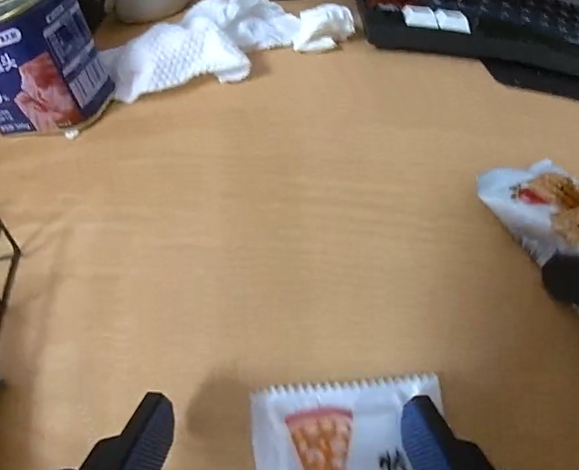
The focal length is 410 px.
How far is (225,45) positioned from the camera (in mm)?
216

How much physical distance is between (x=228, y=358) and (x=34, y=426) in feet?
0.266

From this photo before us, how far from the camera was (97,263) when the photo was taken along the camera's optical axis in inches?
6.22

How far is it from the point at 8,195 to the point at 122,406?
145 millimetres

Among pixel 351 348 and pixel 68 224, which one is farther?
pixel 68 224

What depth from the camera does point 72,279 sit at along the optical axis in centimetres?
15.4

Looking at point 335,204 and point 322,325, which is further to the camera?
point 335,204

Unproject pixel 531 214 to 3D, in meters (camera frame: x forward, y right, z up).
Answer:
(0.140, 0.095, 0.011)

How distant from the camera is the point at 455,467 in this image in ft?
0.240

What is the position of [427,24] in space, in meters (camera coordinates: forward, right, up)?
(0.236, 0.091, 0.143)

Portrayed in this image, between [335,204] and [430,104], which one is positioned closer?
[335,204]

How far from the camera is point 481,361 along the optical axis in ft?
0.421

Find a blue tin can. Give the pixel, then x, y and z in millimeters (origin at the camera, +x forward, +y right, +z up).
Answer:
(32, 54), at (163, -129, 98)

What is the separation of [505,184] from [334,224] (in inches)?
2.96

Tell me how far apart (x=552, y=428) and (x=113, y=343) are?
0.543 ft

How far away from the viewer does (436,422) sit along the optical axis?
9.2 cm

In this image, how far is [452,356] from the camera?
0.130 m

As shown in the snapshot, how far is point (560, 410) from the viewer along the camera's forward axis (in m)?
0.115
